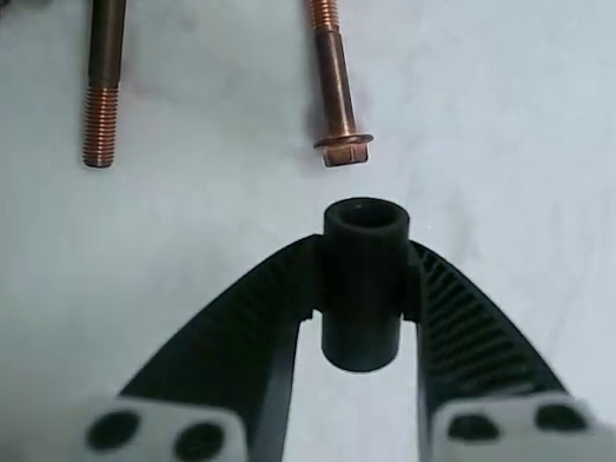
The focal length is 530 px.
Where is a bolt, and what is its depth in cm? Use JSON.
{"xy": [331, 60], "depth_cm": 18.1}
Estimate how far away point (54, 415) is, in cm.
18.7
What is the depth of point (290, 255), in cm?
12.8
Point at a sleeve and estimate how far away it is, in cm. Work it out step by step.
Position in the image: (365, 291)
Opposite edges: (363, 372), (371, 198)
Size in pixels = √((371 − 363)² + (372 − 198)²) = 174 px
Real size ≈ 4.4 cm
Distance from the camera = focal length × real size / size in pixels = 530 × 4.4 / 174 = 13.4 cm
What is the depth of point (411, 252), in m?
0.135
